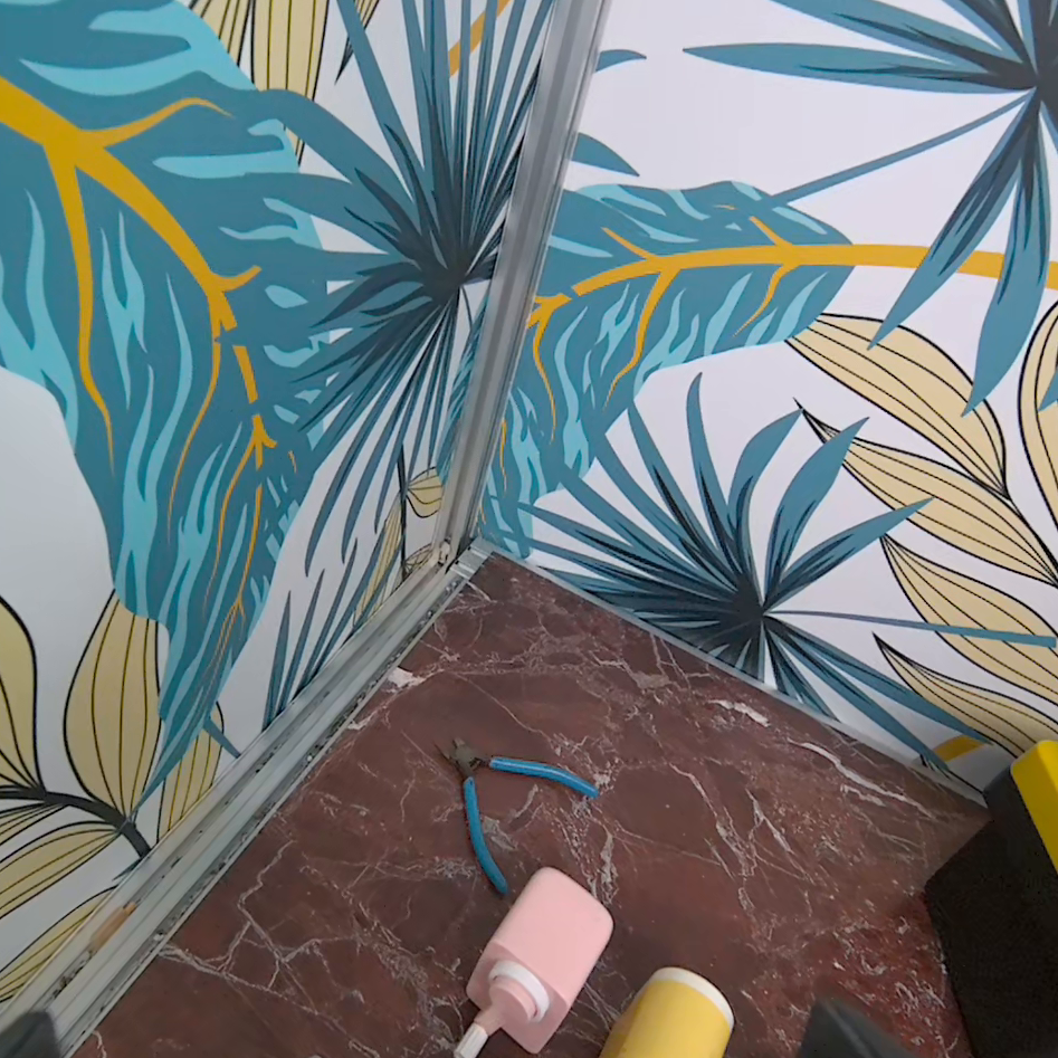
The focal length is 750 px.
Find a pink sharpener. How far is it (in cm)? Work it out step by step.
Position in the image: (535, 961)
Opposite edges: (483, 953), (571, 1005)
Apparent span = sqrt((571 - 483)^2 + (1005 - 953)^2) = 102 px
Actual span ≈ 5.3 cm
Distance from the camera = focal length * actual span / apparent span = 750 * 5.3 / 102 = 39.0 cm
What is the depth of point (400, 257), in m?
0.497
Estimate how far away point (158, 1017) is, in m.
0.427
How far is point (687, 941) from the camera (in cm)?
52.5
